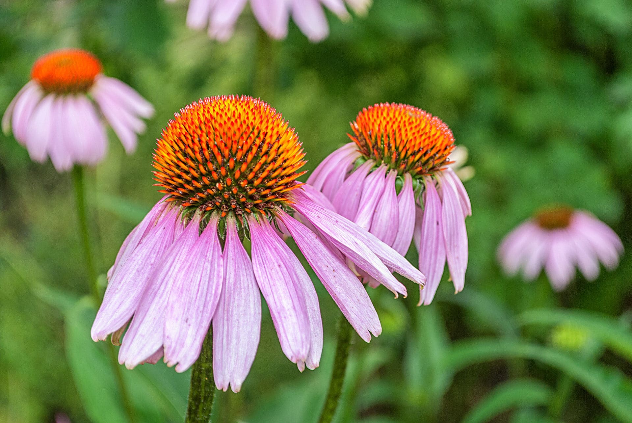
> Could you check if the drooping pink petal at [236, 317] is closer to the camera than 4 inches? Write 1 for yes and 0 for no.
0
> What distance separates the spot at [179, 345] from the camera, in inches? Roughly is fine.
approximately 7 inches
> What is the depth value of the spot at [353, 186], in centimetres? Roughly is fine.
approximately 22 centimetres
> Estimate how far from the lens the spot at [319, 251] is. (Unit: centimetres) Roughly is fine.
approximately 20 centimetres
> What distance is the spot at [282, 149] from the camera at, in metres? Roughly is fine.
approximately 0.22 metres
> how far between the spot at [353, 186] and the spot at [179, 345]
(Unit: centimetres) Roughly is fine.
approximately 7 centimetres
